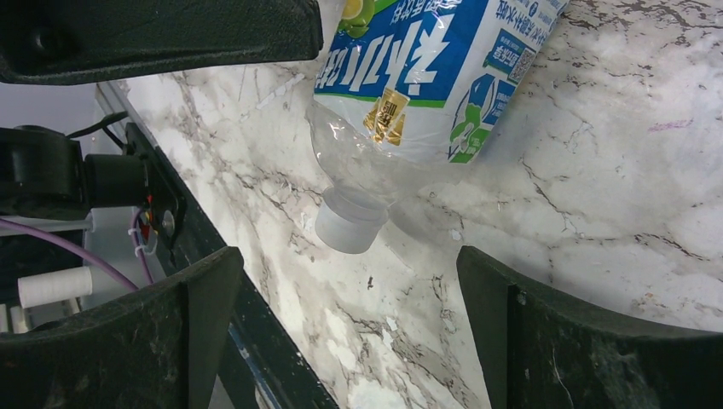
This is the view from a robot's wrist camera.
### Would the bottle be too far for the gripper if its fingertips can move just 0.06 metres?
Yes.

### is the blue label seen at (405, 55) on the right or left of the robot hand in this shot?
right

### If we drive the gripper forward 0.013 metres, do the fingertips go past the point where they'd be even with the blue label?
No.

